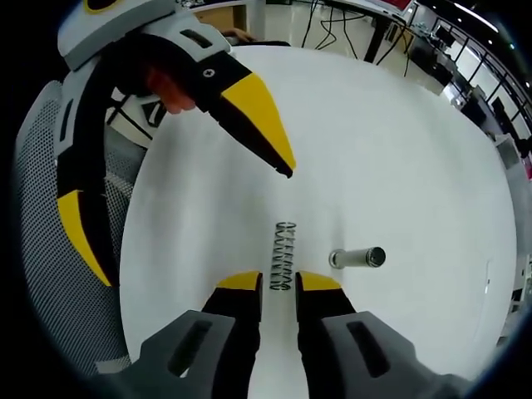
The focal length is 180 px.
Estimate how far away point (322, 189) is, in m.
0.15
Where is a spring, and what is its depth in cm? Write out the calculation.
Pixel: (285, 229)
Endpoints: (272, 255), (292, 256)
Size in pixels = √((292 - 272)² + (256 - 255)²) = 20 px
Real size ≈ 1.5 cm
Depth = focal length × real size / size in pixels = 180 × 1.5 / 20 = 13.5 cm
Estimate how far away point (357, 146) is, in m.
0.17
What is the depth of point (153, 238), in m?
0.13
